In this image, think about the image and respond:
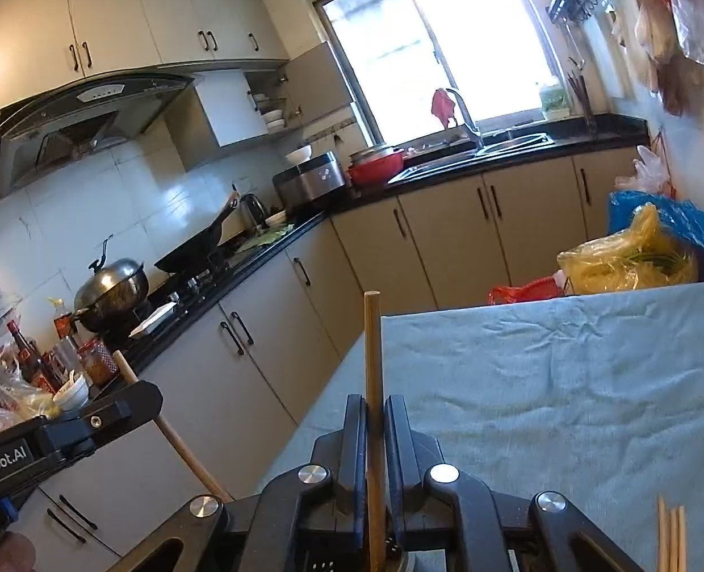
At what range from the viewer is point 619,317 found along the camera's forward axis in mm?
333

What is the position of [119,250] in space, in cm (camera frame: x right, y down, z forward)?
(-99.1, -17.0, 124.3)

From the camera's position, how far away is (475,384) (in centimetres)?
35.4

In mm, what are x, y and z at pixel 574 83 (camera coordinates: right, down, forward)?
(1030, -999, 1199)

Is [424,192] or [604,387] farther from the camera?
[424,192]

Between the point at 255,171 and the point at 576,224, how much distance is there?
1.755 meters

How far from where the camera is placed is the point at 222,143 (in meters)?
1.441

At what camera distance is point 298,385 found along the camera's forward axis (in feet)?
4.240

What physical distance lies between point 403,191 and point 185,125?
3.600 ft

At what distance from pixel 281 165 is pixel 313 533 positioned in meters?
2.355

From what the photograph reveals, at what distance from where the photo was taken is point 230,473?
95.2cm

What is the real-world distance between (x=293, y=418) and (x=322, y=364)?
0.280m

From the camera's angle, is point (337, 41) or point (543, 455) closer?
point (543, 455)

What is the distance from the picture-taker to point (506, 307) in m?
0.455

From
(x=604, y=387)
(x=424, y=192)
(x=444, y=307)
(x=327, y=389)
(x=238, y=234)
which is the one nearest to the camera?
(x=604, y=387)

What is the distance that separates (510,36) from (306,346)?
1.868m

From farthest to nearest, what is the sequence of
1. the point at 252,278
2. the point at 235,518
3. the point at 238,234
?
the point at 238,234 > the point at 252,278 > the point at 235,518

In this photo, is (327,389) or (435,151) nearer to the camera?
(327,389)

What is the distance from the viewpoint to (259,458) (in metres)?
1.064

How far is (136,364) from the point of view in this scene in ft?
2.546

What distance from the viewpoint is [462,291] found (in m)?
1.532

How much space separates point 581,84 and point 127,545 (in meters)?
2.434

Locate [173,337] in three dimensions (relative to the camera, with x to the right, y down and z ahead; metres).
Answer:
(-0.508, 0.137, 0.890)
